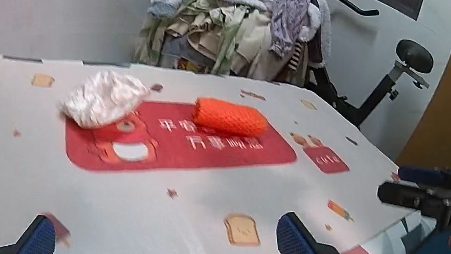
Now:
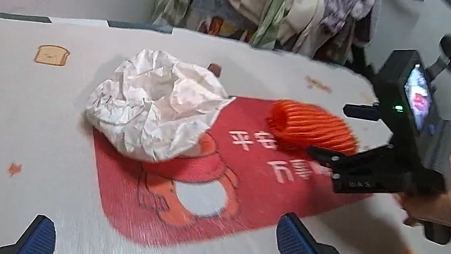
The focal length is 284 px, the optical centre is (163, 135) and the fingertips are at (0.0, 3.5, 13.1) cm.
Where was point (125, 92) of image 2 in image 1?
[85, 95]
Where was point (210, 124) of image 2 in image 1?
[133, 106]
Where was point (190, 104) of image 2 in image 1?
[123, 98]
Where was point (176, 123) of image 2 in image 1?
[113, 108]
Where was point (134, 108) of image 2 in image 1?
[89, 101]
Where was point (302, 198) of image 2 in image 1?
[212, 158]
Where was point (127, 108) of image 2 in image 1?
[85, 102]
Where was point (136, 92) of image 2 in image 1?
[91, 93]
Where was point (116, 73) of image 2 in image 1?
[80, 85]
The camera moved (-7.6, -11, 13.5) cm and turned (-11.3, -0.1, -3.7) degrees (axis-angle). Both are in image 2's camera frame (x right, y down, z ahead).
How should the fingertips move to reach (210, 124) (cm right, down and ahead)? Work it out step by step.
Match in image 1: (133, 106)
Lens distortion: small
Corrected for the turn = (133, 106) rotated by (11.3, 0.1, 3.7) degrees = (136, 46)
Disparity in y = 46 - 124 = -78 px
Pixels from centre = 46 - 135 = -89 px
Depth = (focal length × move down - pixels from centre × move ahead) / disparity = (284 × (-11) - (-89) × 13.5) / (-78) = (-3124 - (-1201.5)) / (-78) = -1922.5 / (-78) = 24.6 cm
Right of the camera = (x - centre x) × depth / focal length = (210 - 163) × 24.6 / 284 = 4.1 cm
Down from the camera = (y - centre y) × depth / focal length = (124 - 135) × 24.6 / 284 = -1.0 cm
From the fingertips = (right, down, depth) - fingertips = (4.1, -1.0, 24.6) - (0.0, 3.5, 13.1) = (4.1, -4.5, 11.5) cm
If I closed now, would that point be between the fingertips? no
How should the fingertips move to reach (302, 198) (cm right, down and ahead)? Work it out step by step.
Match in image 1: (212, 158)
Lens distortion: too large to triangulate
Depth by eye ≈ 27.0 cm
Right of the camera ≈ 14.8 cm
Down from the camera ≈ 6.7 cm
From the fingertips = (right, down, depth) - fingertips = (14.8, 6.7, 27.0) - (0.0, 3.5, 13.1) = (14.8, 3.2, 13.9) cm
If I closed now, would that point be between the fingertips? no
